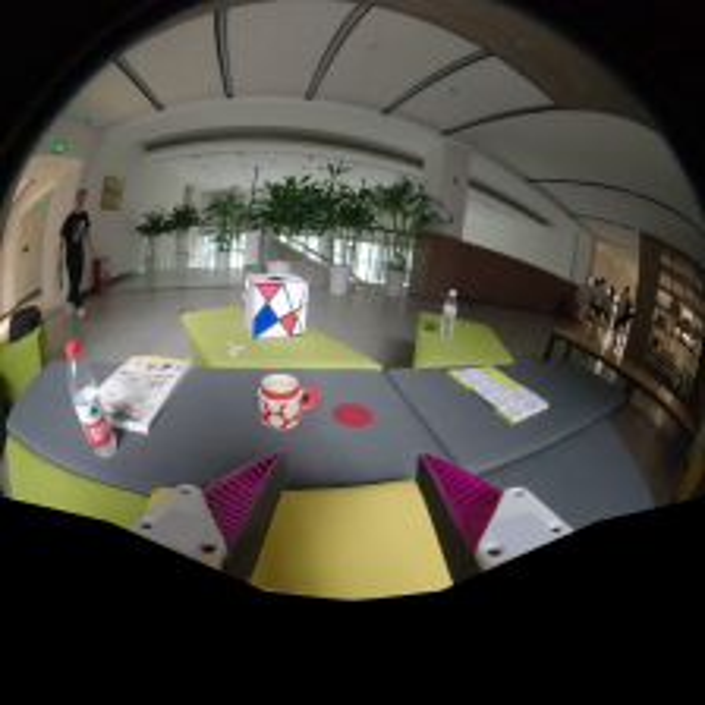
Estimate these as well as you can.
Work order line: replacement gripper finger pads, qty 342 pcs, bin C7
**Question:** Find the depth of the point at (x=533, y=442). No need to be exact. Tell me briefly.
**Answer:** Somewhere near 57cm.

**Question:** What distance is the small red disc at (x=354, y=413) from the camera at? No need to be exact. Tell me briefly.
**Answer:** Roughly 64cm.

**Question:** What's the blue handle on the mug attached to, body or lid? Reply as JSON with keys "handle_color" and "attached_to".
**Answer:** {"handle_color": "red, not blue", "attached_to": "body"}

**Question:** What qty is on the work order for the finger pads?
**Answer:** The work order lists 342 pcs.

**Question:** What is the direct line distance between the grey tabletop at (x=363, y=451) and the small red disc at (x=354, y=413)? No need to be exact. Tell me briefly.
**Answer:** Around 13cm.

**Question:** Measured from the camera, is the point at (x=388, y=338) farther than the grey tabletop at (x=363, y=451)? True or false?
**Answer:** true

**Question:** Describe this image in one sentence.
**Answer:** A fisheye view from a gripper shows a grey padded surface holding a patterned mug, a red disc, a bottle and some printed matter, in a large indoor lobby with potted plants and a few people in the background.

